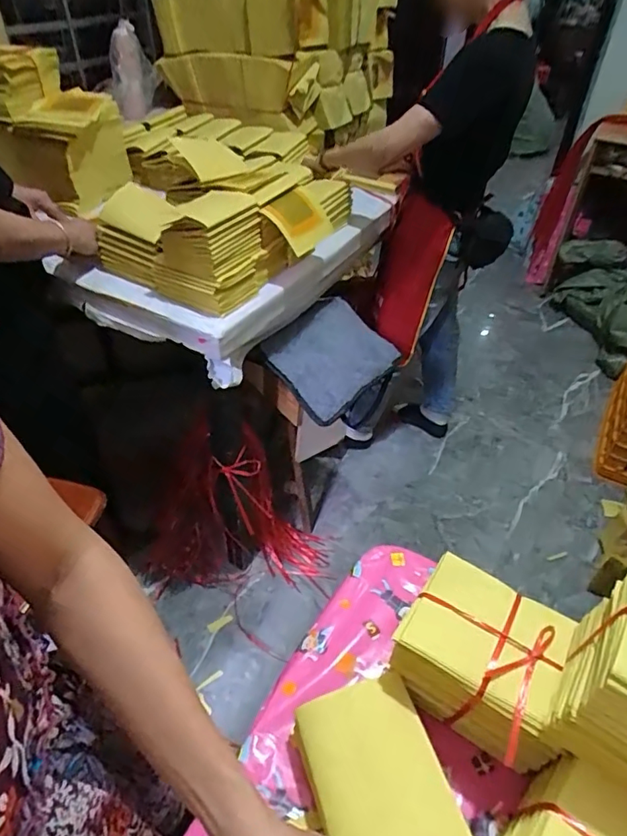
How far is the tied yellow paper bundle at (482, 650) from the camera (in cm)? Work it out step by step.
Opposite edges: (389, 661), (555, 753)
True size ≈ 19.4 cm
Size in pixels = √((555 - 389)² + (753 - 661)²) = 190 px
Focal length ≈ 530 px
Depth = focal length × true size / size in pixels = 530 × 19.4 / 190 = 54.1 cm
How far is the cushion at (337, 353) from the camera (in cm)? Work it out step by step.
Opposite edges: (290, 324), (366, 416)
True size ≈ 29.4 cm
Size in pixels = √((366 - 290)² + (416 - 324)²) = 119 px
Depth = focal length × true size / size in pixels = 530 × 29.4 / 119 = 130.9 cm
